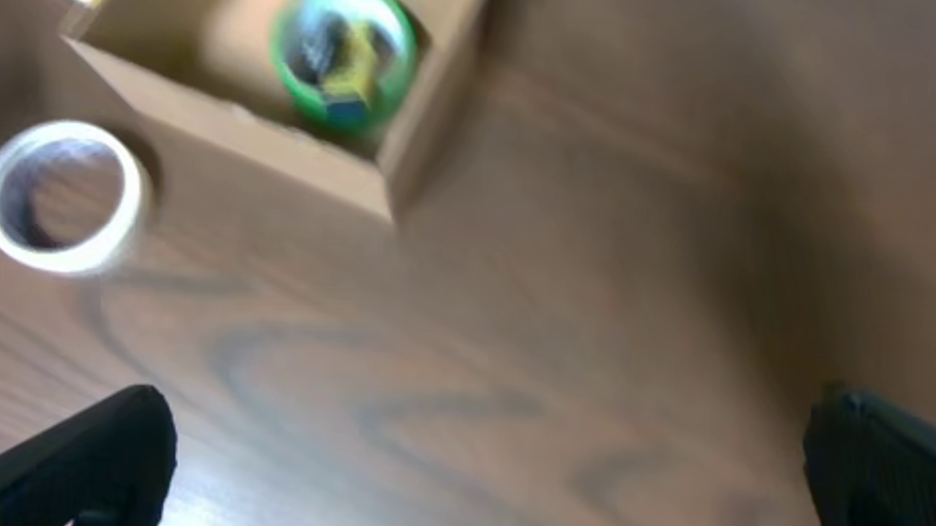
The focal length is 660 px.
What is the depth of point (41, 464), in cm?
7.0
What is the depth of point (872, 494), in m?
0.079
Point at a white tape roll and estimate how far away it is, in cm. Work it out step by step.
Location: (59, 142)
Opposite edges: (8, 143), (122, 257)
Span in pixels = √((122 - 8)² + (257 - 143)²) = 161 px
Physical span ≈ 10.5 cm
Distance = focal length · physical span / span in pixels = 660 · 10.5 / 161 = 43.0 cm
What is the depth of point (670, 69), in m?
0.484
